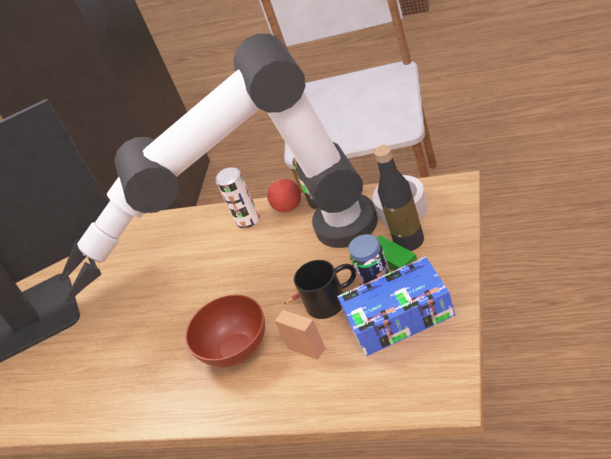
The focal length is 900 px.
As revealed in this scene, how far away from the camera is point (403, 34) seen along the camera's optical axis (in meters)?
2.877

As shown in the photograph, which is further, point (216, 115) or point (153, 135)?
point (153, 135)

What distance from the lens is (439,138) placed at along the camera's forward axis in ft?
11.046

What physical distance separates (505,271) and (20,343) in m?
1.565

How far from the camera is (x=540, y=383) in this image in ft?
8.194

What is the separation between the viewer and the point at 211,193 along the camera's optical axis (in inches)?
138.69

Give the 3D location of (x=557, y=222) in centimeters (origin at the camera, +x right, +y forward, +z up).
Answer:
(81.5, 290.1, 2.3)

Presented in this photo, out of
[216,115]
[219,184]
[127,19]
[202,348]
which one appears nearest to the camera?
[216,115]

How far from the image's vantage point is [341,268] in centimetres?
164.3

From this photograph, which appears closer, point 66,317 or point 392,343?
point 392,343

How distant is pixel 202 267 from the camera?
185.4 cm

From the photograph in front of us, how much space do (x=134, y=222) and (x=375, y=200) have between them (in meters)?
0.580

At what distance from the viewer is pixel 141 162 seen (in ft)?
5.222

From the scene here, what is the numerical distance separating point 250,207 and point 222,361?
400 mm

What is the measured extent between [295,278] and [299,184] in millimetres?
1205

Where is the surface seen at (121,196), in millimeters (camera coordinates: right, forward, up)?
(-330, 1617, 60)

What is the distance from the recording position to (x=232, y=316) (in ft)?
5.571
